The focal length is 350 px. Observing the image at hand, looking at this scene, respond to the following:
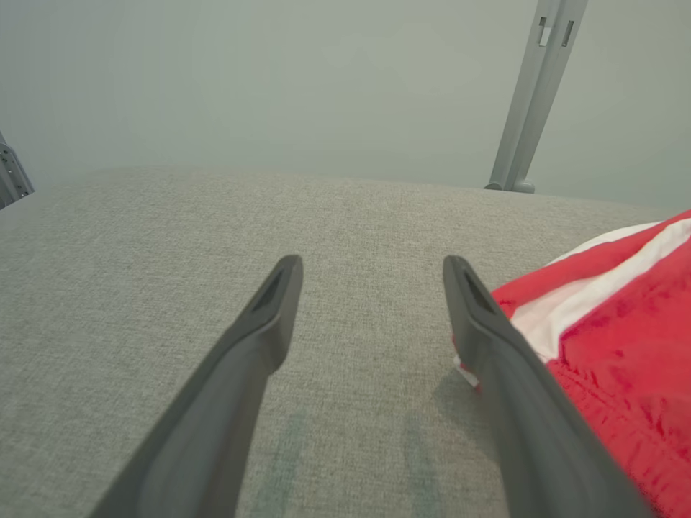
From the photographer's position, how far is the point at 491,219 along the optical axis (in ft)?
0.93

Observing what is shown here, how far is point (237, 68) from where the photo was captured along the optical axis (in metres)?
0.56

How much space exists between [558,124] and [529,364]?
24.96 inches

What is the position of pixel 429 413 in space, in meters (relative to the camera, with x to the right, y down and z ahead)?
(0.037, 0.068, 0.154)

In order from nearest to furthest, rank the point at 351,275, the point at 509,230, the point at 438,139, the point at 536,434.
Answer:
1. the point at 536,434
2. the point at 351,275
3. the point at 509,230
4. the point at 438,139

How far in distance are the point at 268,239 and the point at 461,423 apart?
169 mm

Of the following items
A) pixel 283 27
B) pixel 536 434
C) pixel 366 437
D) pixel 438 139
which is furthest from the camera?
pixel 438 139

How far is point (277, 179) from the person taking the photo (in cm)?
34.5

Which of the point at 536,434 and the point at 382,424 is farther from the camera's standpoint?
the point at 382,424

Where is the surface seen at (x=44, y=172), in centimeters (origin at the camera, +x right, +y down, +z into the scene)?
(-63.1, -18.2, 73.7)

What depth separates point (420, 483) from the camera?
0.13m

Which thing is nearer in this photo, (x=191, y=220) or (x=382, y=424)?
(x=382, y=424)

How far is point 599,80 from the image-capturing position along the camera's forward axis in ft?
1.66

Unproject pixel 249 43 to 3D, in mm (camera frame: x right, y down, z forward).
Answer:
(-149, -336, 535)

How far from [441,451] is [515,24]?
0.57 metres

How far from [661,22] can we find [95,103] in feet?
3.04

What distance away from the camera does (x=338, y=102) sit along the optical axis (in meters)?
0.57

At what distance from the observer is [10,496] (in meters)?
0.13

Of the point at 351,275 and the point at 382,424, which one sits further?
the point at 351,275

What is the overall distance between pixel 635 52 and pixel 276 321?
0.68 metres

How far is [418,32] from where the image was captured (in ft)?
1.63

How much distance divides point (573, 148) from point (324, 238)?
1.817 feet

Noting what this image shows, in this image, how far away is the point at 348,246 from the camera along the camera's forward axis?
24.5 centimetres
